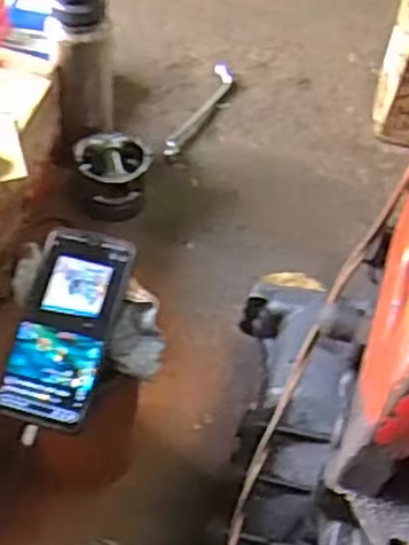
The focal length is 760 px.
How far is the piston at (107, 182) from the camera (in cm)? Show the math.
Edge pixels: (112, 131), (111, 222)
Physical size parallel to the image plane: about 11.8 cm
Size in pixels = sqrt((112 - 111)^2 + (222 - 131)^2) = 91 px
Depth = focal length * physical size / size in pixels = 760 * 11.8 / 91 = 98.5 cm
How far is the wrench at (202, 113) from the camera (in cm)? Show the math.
Edge pixels: (229, 68), (169, 159)
Physical size parallel to the image plane: about 16.0 cm
Size in pixels = sqrt((229 - 169)^2 + (159 - 68)^2) = 109 px
Depth = focal length * physical size / size in pixels = 760 * 16.0 / 109 = 111.6 cm
